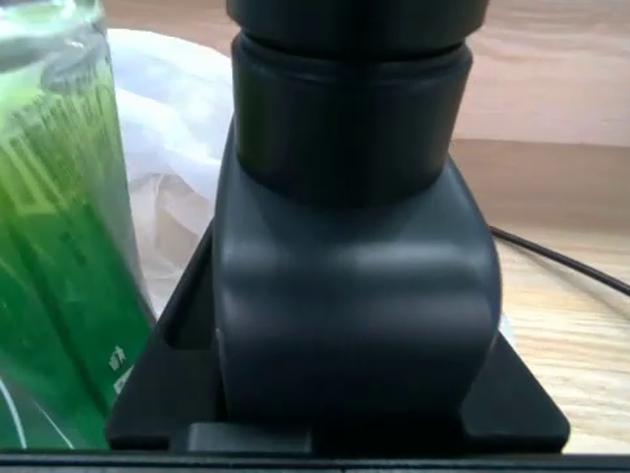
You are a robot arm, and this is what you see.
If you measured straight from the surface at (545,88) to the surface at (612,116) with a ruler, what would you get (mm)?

61 millimetres

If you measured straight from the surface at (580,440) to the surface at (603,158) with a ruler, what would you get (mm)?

273 millimetres

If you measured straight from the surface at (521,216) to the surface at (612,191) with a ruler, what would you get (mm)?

88 millimetres

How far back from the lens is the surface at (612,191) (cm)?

34.5 centimetres

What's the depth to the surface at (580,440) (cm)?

18.3 centimetres

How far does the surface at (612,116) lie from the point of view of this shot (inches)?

14.0 inches

